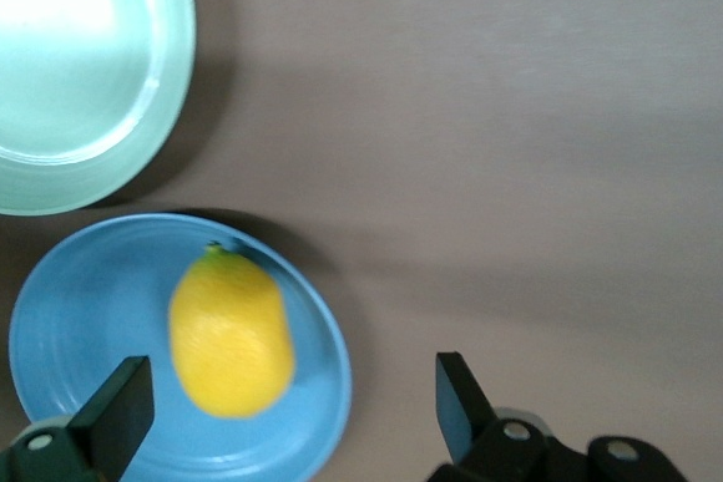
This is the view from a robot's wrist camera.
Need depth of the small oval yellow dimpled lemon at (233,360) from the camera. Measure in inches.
9 inches.
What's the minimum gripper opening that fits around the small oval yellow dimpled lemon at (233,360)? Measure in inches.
2 inches.
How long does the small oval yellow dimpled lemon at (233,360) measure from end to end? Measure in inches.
3 inches.
